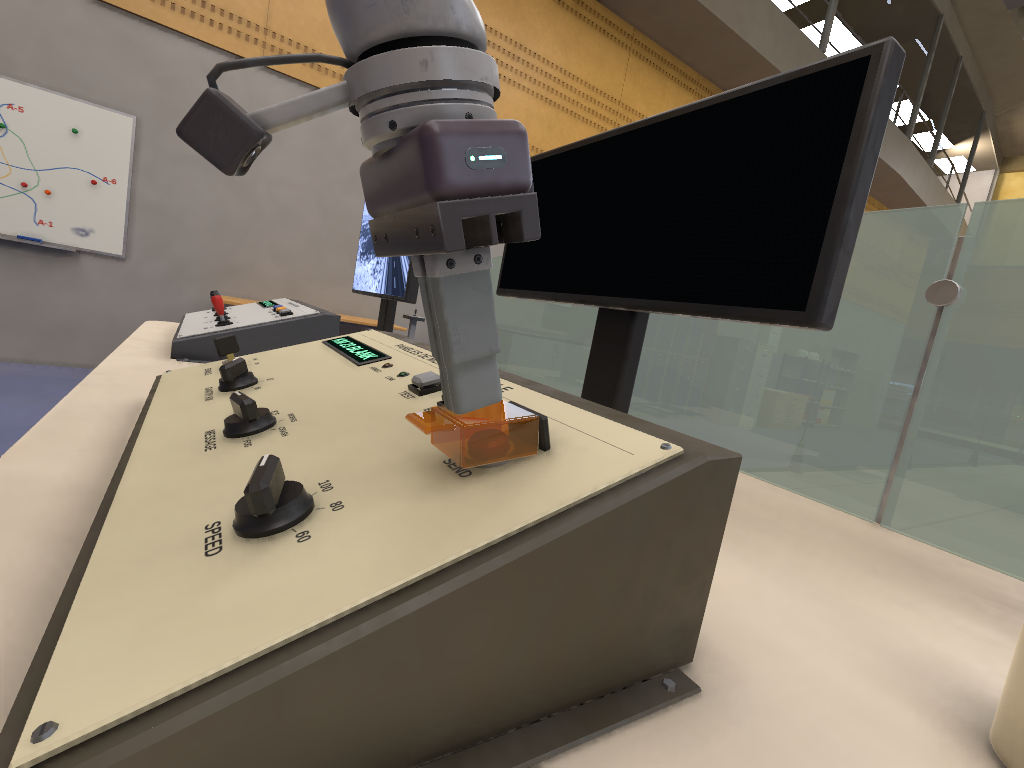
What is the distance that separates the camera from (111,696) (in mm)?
152

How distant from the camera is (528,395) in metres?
0.377

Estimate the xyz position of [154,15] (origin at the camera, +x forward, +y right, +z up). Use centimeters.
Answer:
(348.1, -258.5, 266.5)

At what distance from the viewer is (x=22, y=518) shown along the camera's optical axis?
32.3 centimetres

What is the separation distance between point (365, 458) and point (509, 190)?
7.25 inches

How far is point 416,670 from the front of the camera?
0.188 metres

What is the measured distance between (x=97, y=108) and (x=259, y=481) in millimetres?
4733

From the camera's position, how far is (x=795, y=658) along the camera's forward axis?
1.072 ft

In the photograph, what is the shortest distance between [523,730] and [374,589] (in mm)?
108

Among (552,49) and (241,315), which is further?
(552,49)

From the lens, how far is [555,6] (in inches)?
200.67

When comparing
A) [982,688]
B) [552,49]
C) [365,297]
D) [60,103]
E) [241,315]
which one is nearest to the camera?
[982,688]

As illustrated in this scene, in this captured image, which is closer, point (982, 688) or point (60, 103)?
point (982, 688)

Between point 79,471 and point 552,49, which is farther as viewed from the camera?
point 552,49

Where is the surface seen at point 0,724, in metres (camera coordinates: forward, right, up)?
(0.186, -0.198, -0.132)

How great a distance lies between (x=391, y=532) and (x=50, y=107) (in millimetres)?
4811

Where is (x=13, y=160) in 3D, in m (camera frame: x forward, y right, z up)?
(3.269, -3.385, 1.518)

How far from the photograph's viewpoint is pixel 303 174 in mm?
4214

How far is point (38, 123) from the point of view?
3295 mm

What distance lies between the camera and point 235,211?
400.8cm

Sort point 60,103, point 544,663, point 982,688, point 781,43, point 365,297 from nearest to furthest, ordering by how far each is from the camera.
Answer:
1. point 544,663
2. point 982,688
3. point 60,103
4. point 365,297
5. point 781,43

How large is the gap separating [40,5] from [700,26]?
19.444 ft

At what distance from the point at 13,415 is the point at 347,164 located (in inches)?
120.80
